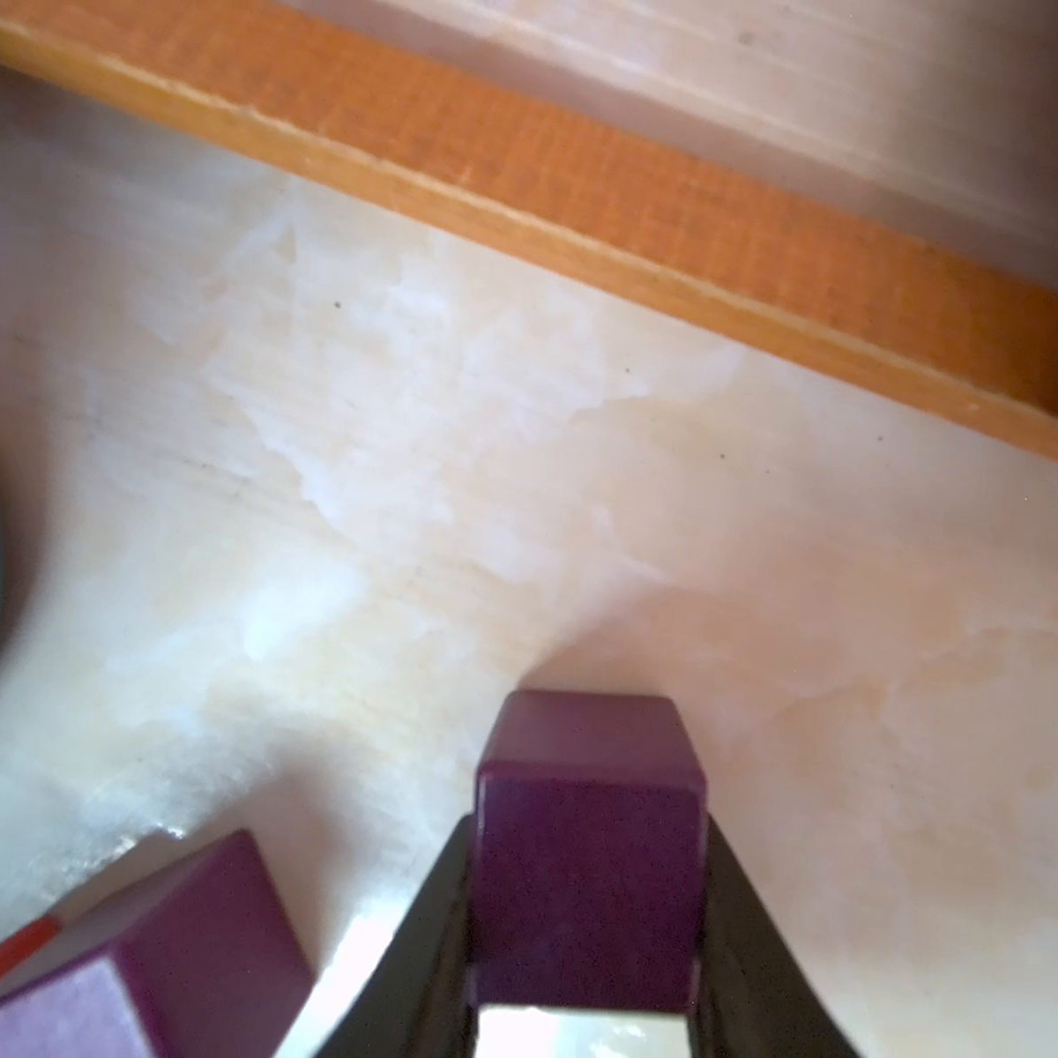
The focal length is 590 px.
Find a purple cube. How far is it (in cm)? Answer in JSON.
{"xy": [593, 787], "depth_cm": 7.5}
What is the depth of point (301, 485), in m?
0.10
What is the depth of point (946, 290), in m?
0.08
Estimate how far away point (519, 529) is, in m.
0.10
